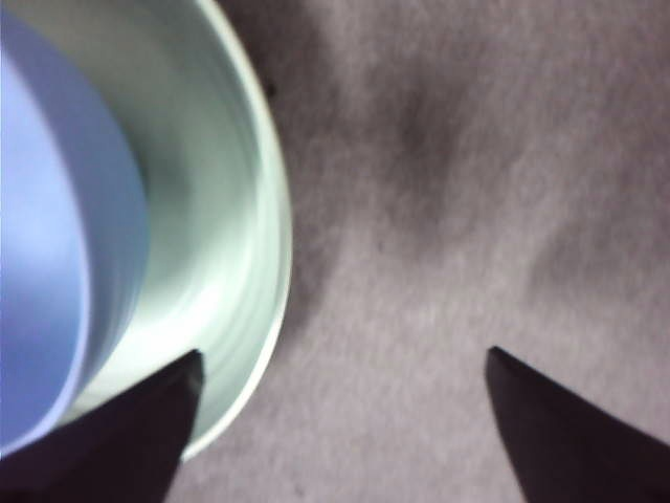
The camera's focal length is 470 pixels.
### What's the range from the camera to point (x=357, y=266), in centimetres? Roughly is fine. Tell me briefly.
The depth of point (x=357, y=266) is 16 cm.

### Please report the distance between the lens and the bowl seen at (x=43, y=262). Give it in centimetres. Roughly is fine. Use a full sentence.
The camera sees the bowl seen at (x=43, y=262) at a depth of 17 cm.

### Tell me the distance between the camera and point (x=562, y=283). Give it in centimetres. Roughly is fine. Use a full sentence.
From where the picture was taken, point (x=562, y=283) is about 14 cm away.

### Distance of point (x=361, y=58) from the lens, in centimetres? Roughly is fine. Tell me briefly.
The image puts point (x=361, y=58) at a depth of 14 cm.

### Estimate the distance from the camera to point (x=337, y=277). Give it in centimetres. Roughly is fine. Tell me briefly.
By my estimate, point (x=337, y=277) is 16 cm from the camera.

